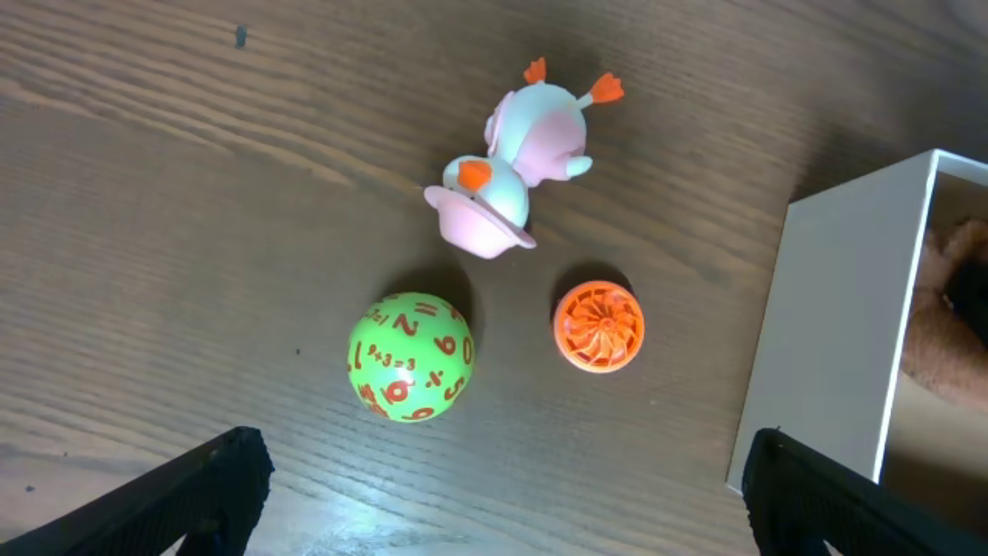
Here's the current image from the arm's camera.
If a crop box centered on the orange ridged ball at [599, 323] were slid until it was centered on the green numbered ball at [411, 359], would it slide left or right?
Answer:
left
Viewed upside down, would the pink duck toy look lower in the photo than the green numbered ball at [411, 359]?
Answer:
yes
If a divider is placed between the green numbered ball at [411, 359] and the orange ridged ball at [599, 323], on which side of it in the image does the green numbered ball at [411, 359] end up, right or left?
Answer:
left
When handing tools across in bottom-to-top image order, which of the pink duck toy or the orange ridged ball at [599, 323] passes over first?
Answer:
the orange ridged ball
